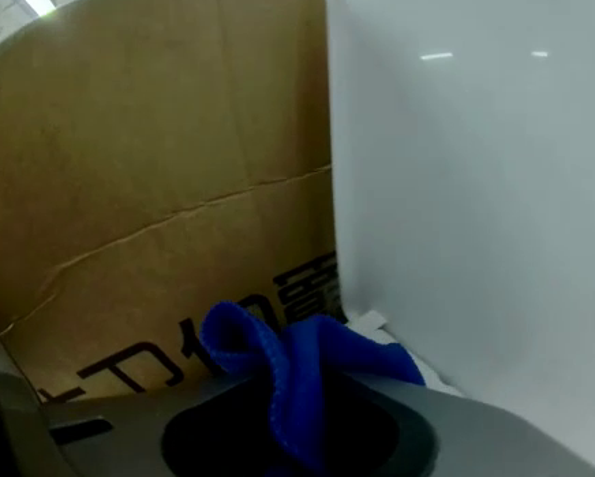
How far back from the lens is the spot at pixel (168,233) (mm)? Use a full sentence.
From the viewpoint of this photo, the spot at pixel (168,233) is 111 mm away.
The spot at pixel (294,283) is how far from the camera (mm)? Use a full sentence.
The camera's distance to the spot at pixel (294,283) comes out to 168 mm.
Tell me which of the spot at pixel (261,141) and the blue cloth at pixel (296,373) is more distant from the lens. Use a full sentence.
Of the two, the spot at pixel (261,141) and the blue cloth at pixel (296,373), the farther is the spot at pixel (261,141).
Ranking the spot at pixel (393,183) and the spot at pixel (325,231) by distance from the camera, which comes out farther? Use a full sentence.
Of the spot at pixel (393,183) and the spot at pixel (325,231), the one with the larger depth is the spot at pixel (325,231).
